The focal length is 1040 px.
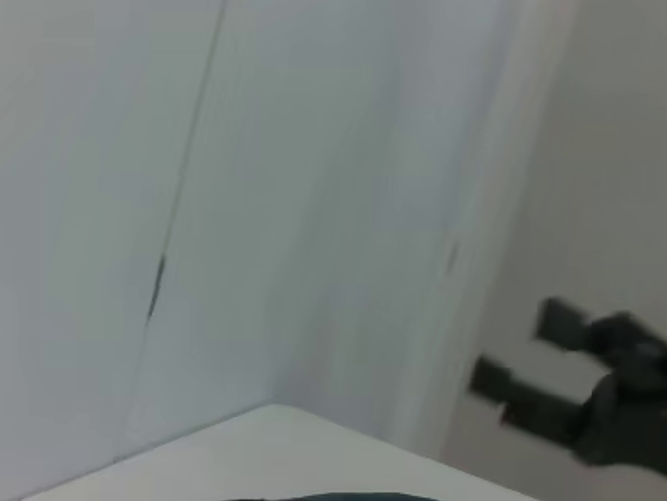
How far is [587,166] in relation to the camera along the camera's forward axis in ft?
5.160

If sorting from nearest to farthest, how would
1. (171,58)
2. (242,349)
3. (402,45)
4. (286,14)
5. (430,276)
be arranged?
(171,58)
(286,14)
(242,349)
(402,45)
(430,276)

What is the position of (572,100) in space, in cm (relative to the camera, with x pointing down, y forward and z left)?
(-22.1, 157.6, -34.9)

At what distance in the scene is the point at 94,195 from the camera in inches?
21.53

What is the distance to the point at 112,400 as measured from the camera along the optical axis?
0.628 meters

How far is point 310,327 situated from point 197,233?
0.880 feet

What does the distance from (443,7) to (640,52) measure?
0.655 meters

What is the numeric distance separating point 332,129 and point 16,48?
394mm

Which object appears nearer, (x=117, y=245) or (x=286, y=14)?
(x=117, y=245)

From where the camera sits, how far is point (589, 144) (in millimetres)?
1572

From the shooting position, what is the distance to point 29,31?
0.461 m

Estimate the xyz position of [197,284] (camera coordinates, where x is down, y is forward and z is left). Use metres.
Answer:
(0.023, 0.691, 0.091)

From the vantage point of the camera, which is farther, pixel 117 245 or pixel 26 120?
pixel 117 245

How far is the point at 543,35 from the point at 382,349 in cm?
51.3

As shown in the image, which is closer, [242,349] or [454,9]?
[242,349]

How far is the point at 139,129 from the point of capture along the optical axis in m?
0.567

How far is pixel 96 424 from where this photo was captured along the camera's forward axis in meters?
0.621

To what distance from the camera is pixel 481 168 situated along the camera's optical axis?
4.319 ft

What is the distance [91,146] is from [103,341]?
12.7 cm

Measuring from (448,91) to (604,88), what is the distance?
1.829 feet

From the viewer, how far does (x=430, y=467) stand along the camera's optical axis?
2.777 feet

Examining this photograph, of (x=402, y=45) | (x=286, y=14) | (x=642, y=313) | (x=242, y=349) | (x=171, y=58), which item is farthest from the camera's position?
(x=642, y=313)

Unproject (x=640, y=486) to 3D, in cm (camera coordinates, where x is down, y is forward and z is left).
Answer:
(34.6, 157.3, -44.7)
